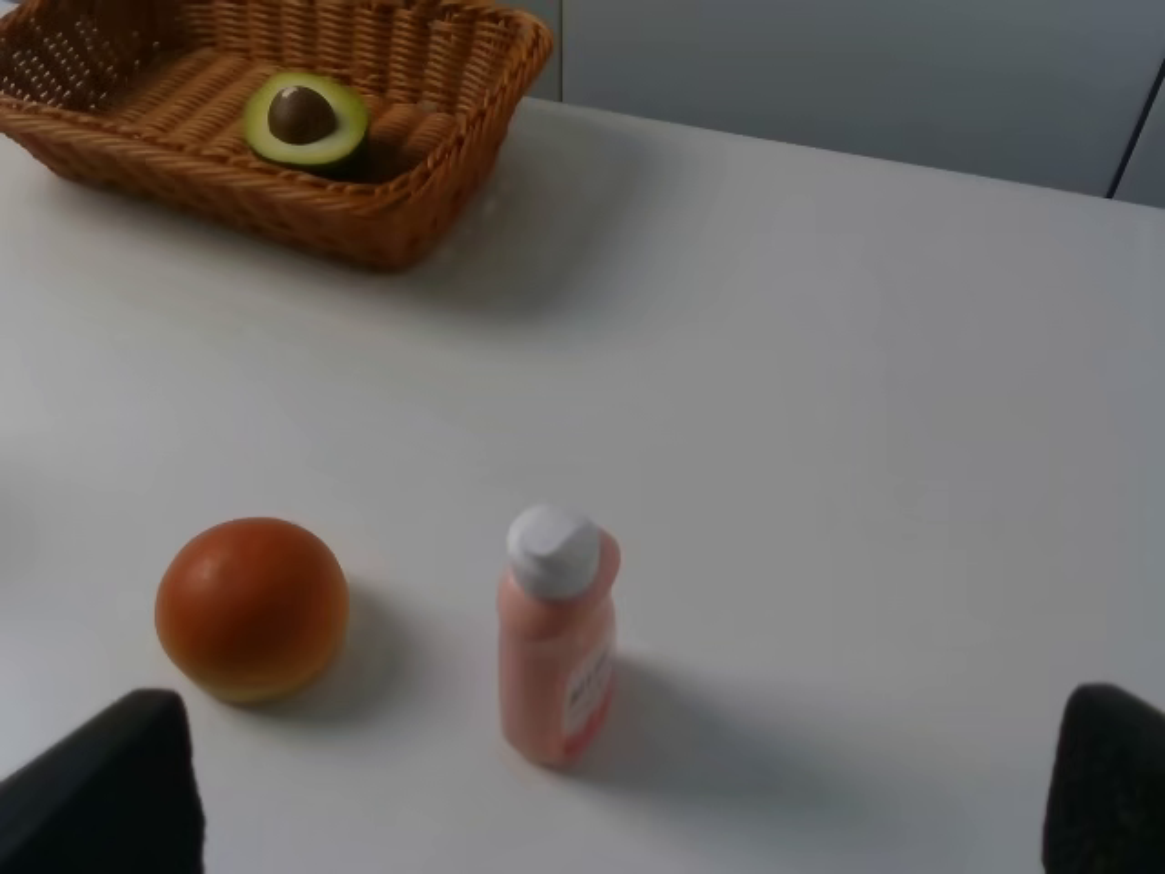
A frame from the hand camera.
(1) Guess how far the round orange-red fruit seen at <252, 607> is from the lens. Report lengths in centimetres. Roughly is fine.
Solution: That's 37 cm.
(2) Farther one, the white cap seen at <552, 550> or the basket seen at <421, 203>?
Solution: The basket, by depth.
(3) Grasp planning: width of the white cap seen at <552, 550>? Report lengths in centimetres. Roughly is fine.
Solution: Best guess: 3 cm.
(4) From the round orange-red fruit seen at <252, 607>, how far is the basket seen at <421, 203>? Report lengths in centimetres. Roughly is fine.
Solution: 23 cm or so.
